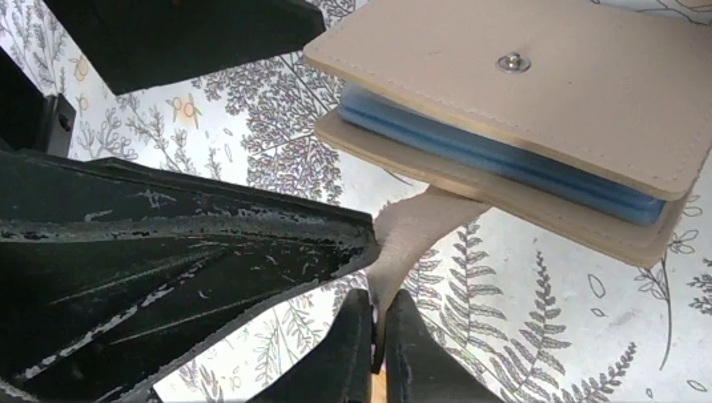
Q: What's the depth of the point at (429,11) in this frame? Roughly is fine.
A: 17 centimeters
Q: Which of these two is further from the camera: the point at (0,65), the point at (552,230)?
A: the point at (0,65)
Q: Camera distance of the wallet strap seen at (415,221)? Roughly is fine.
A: 14 centimeters
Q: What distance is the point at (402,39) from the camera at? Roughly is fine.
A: 16 centimeters
